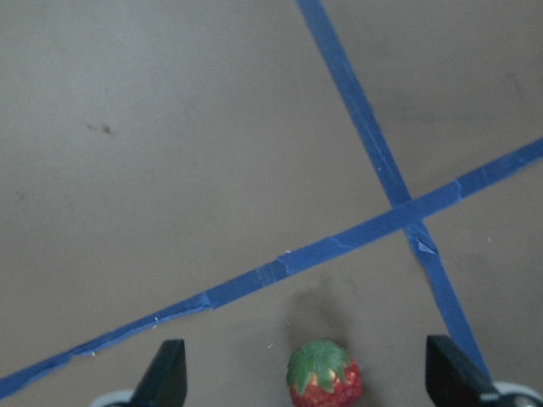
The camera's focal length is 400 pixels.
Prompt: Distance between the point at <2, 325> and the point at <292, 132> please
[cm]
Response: 16.8 cm

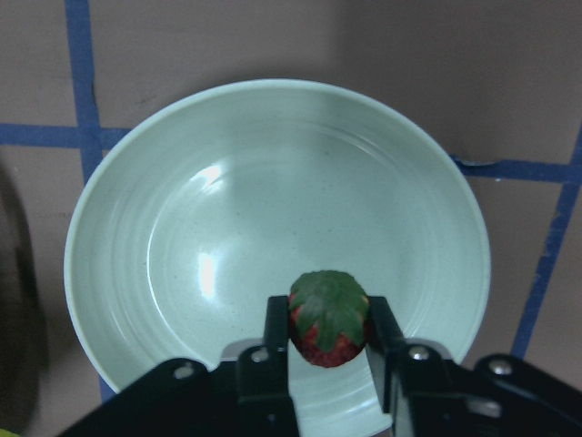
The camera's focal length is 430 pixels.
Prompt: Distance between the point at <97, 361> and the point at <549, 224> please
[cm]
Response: 23.8 cm

